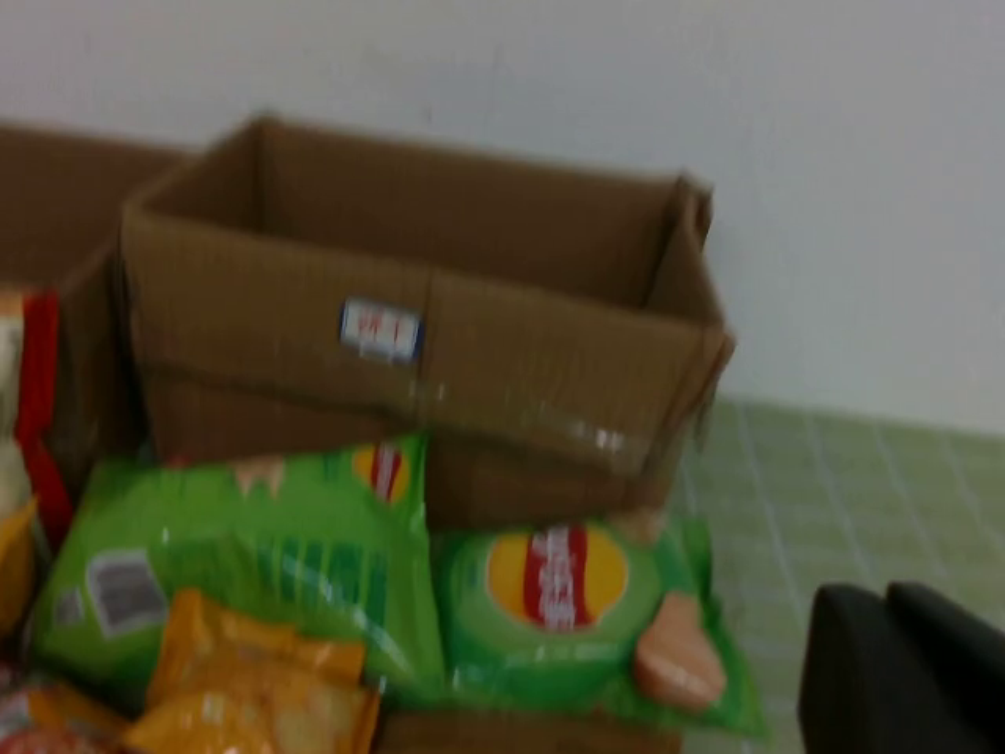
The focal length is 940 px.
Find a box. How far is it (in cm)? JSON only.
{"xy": [336, 289], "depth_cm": 43.0}
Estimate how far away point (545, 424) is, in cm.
45.0
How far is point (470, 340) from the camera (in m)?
0.430
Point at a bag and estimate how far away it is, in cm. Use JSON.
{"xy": [591, 616], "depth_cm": 40.7}
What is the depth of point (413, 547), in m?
0.435
